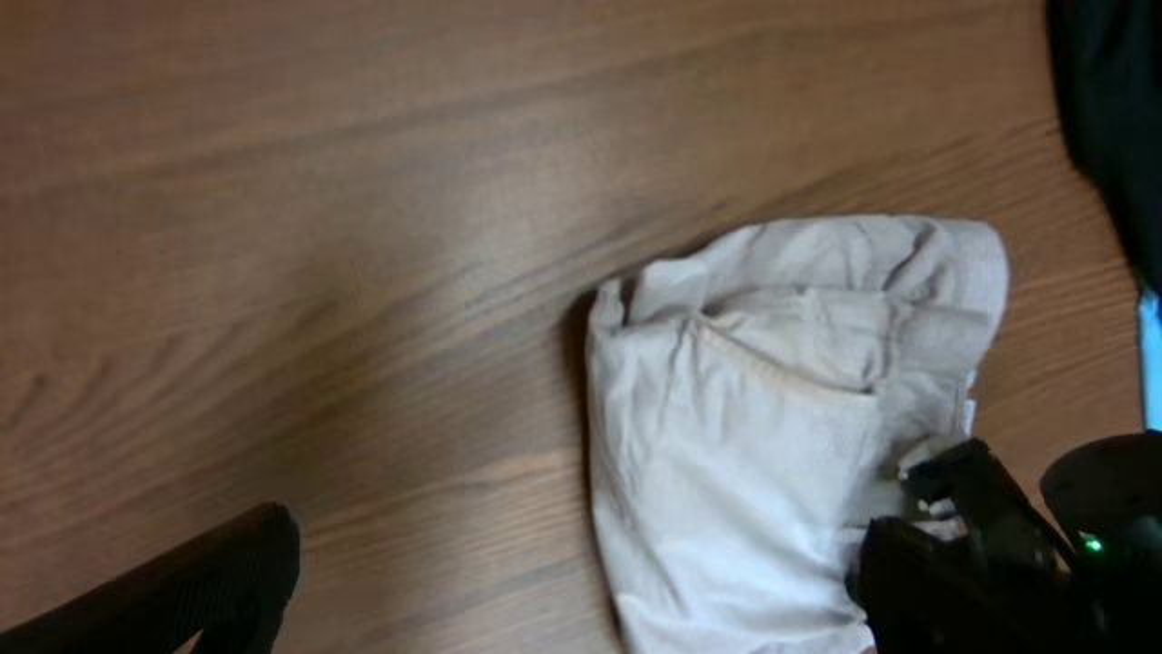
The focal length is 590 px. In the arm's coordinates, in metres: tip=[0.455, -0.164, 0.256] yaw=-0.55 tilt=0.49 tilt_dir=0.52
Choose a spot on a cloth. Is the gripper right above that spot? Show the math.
Cloth: at (788, 346)
Spot straight below the gripper: (469, 370)
Gap right in the image ~ 0.185 m
Gap up in the image ~ 0.017 m
Image right, in the arm's axes = (cos(yaw), sin(yaw)) = (cos(-0.55), sin(-0.55)) = (0.853, -0.523)
Image up, in the arm's axes = (-sin(yaw), cos(yaw)) = (0.523, 0.853)
Move = gap right * image right + gap up * image up = 0.185 * (0.853, -0.523) + 0.017 * (0.523, 0.853) = (0.167, -0.082) m
Goal = tip + move = (0.455, -0.164) + (0.167, -0.082) = (0.622, -0.246) m
Distance to move = sqrt(0.167**2 + (-0.082)**2) = 0.186 m
Lined up (within 0.02 m)? 0.186 >= 0.02, so no
